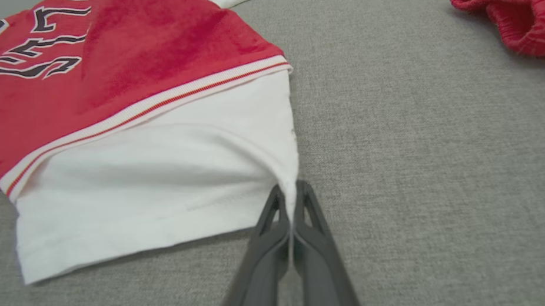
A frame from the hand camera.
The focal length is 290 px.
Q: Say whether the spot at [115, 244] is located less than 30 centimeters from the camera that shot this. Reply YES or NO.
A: YES
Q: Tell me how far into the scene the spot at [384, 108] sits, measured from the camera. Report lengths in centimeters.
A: It's about 15 centimeters away.
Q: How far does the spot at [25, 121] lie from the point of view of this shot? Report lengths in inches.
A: The camera is 7 inches from the spot at [25, 121].
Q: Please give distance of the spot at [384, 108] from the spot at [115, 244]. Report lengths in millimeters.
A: Looks like 143 millimeters.
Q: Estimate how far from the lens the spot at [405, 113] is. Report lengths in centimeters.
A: Its depth is about 15 centimeters.
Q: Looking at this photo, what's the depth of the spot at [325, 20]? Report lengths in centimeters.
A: 23 centimeters or so.
